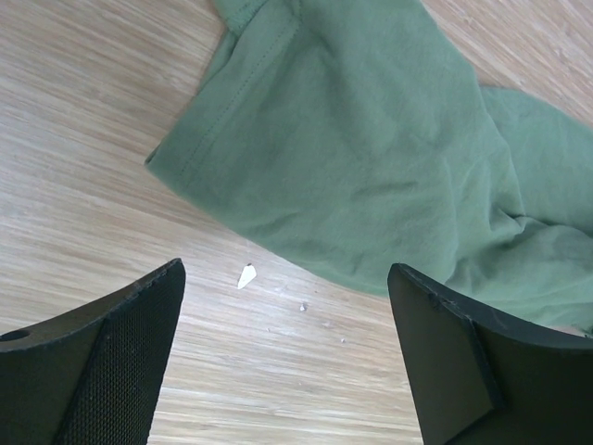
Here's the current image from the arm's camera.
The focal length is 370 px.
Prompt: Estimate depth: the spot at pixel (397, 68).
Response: 0.185 m

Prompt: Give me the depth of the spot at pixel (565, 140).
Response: 0.290 m

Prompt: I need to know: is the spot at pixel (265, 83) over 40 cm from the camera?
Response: no

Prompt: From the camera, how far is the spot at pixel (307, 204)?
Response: 0.207 m

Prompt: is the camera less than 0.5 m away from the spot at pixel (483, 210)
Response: yes

